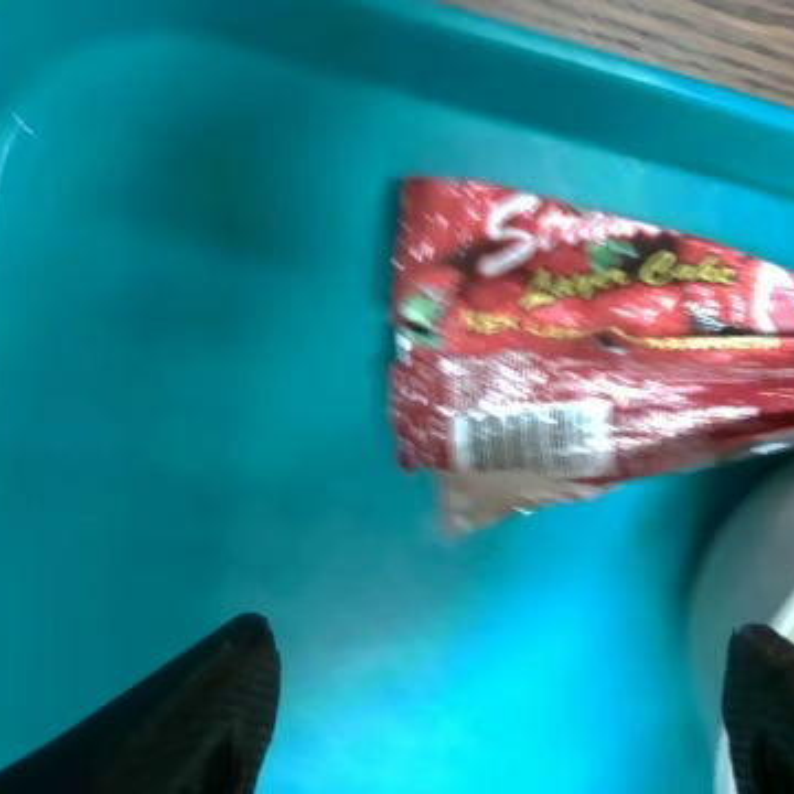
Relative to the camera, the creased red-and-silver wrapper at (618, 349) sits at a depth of 14.1 centimetres.
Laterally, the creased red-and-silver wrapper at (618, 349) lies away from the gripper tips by 2.3 centimetres to the right.
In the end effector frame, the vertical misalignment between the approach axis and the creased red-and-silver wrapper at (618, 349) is 1.9 centimetres up.
